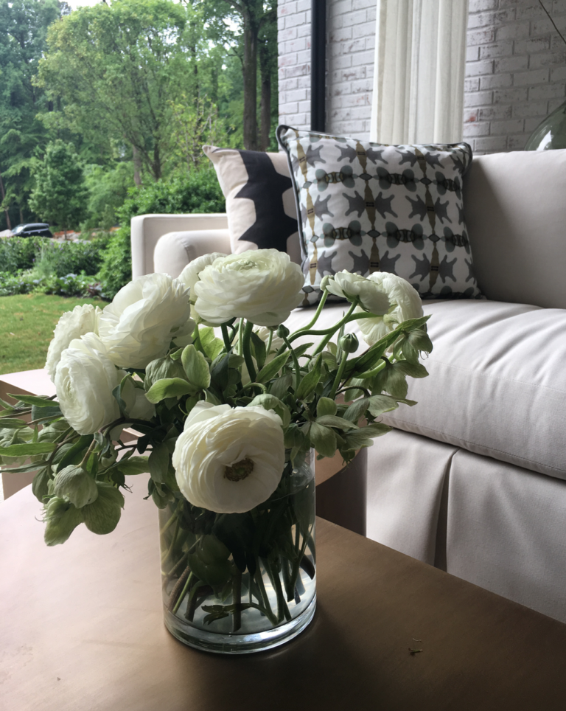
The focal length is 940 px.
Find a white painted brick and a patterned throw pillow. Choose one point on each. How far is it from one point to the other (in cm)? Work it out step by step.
White painted brick: at (490, 18), depth ≈ 373.7 cm
Patterned throw pillow: at (382, 211), depth ≈ 253.5 cm
Difference in the image plane ≈ 110.1 cm
Depth difference = 373.7 - 253.5 = 120.2 cm
Straight-line distance = sqrt(difference in the image plane^2 + depth difference^2) = sqrt(110.1^2 + 120.2^2) = 163.0 cm
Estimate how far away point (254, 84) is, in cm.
511.9
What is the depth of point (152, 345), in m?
1.466
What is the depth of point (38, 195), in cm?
469.4
